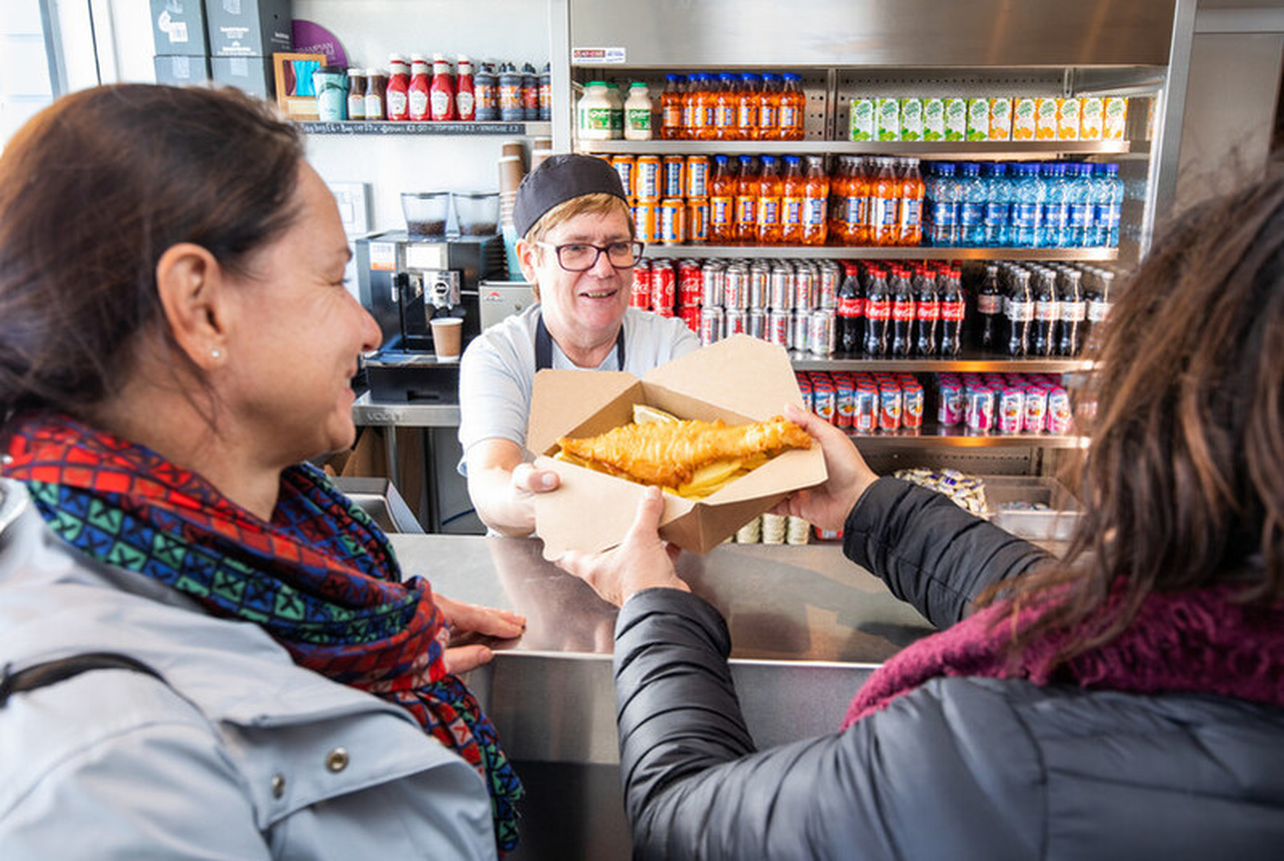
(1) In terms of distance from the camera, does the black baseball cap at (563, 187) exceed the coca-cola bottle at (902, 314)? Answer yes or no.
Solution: no
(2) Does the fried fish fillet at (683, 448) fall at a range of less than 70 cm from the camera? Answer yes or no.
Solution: no
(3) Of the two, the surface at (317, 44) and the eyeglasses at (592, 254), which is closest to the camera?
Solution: The nearer one is the eyeglasses at (592, 254).
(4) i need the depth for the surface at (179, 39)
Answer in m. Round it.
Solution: It's about 3.05 m away.
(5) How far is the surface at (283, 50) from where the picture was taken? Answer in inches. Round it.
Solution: 127 in.
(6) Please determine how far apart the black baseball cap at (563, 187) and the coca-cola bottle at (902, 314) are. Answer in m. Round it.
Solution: About 1.16 m, straight-line.
